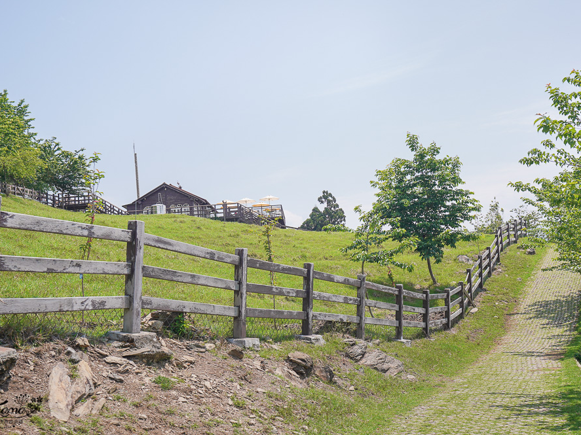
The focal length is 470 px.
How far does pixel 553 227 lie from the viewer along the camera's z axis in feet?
53.6

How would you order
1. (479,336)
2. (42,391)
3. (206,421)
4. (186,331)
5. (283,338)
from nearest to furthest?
(42,391) → (206,421) → (186,331) → (283,338) → (479,336)

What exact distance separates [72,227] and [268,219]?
29.6 ft

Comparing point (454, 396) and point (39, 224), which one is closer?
point (39, 224)

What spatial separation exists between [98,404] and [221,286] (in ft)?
10.1

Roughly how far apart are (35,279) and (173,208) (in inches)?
1585

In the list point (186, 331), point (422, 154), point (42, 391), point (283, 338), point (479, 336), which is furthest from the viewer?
point (422, 154)

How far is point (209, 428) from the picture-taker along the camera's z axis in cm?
526

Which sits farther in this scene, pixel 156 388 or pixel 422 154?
pixel 422 154

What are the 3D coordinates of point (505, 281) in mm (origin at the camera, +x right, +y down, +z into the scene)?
(11740, 3509, 25743)

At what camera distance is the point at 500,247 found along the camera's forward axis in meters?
30.9

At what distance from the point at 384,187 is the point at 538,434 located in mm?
20349

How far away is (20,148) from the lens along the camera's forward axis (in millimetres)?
44509

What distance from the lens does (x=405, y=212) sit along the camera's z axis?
25920 mm

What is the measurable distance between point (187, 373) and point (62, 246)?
1071 centimetres

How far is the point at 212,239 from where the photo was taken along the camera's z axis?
28006 mm

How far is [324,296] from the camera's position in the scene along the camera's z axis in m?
10.2

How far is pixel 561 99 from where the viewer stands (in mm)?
13321

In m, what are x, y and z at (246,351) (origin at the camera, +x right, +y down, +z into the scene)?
(-0.72, 2.21, 7.74)

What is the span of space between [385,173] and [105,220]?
57.4 ft

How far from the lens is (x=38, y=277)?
1038cm

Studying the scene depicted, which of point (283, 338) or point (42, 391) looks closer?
point (42, 391)

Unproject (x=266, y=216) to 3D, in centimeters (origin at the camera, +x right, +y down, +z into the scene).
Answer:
(-77, -2, 1485)
